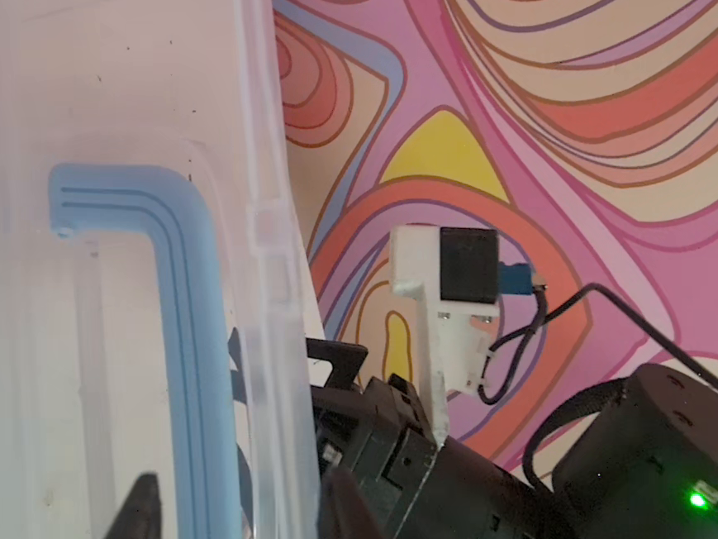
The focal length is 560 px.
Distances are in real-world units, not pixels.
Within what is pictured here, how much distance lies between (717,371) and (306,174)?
377 millimetres

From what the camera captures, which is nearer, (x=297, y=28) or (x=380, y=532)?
(x=380, y=532)

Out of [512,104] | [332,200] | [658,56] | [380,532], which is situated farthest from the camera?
[332,200]

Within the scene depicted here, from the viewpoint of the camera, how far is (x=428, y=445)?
9.50 inches

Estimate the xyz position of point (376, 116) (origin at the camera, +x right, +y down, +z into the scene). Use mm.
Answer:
(14, -142, 549)

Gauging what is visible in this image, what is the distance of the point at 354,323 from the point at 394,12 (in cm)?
30.5

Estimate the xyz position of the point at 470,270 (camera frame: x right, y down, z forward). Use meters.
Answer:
(0.046, -0.001, 0.262)

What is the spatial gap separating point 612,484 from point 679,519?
0.020 m

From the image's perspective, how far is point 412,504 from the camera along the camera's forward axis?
0.813 ft

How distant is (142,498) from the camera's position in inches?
3.37

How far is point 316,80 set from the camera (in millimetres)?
557

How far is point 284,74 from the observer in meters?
0.563

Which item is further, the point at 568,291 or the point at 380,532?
the point at 568,291

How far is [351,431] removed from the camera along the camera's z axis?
0.225m

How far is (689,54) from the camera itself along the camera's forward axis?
0.452 metres

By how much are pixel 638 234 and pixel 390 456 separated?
358mm

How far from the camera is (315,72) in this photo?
21.83 inches
